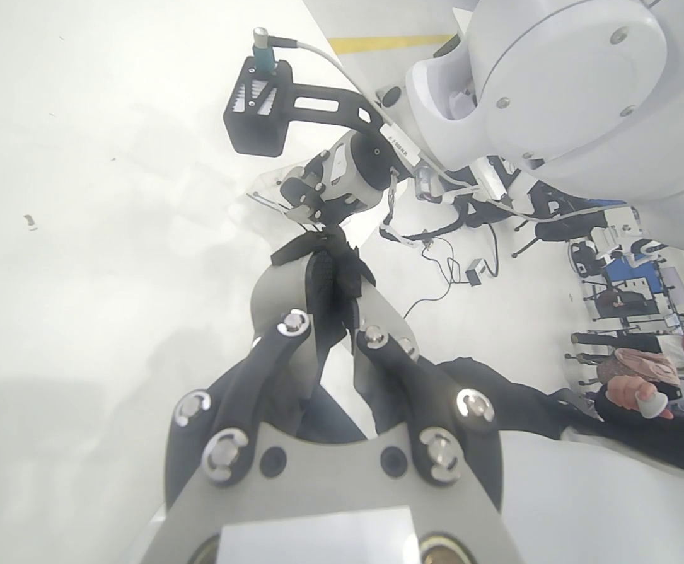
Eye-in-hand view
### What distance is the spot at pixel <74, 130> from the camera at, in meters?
0.217 m.

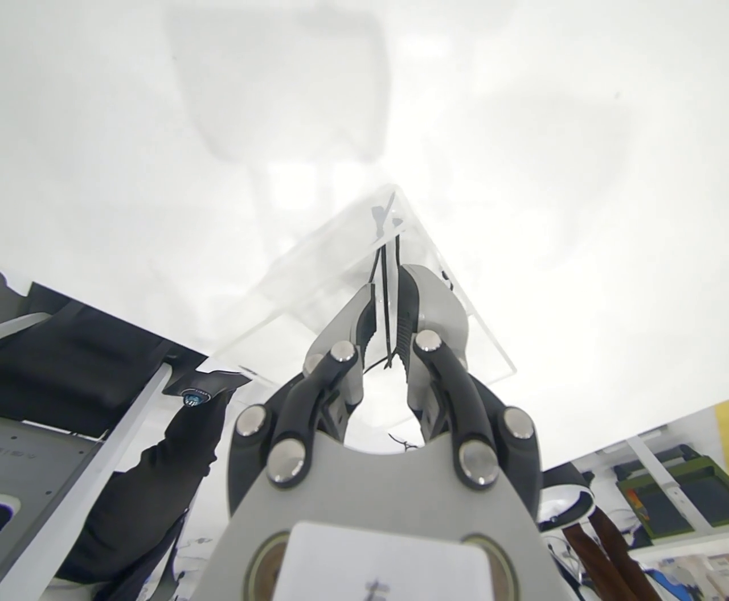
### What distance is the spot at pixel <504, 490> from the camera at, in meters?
0.054 m.

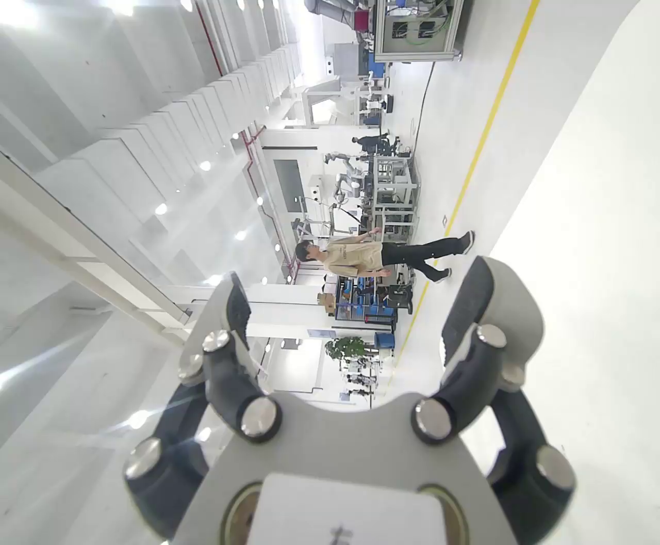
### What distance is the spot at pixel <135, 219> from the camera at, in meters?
2.797 m.

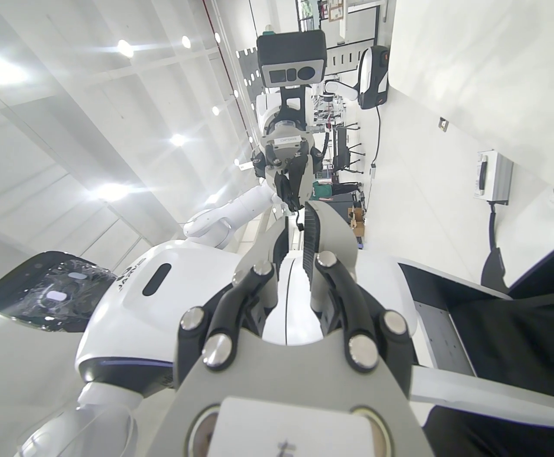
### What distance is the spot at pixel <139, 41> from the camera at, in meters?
3.980 m.

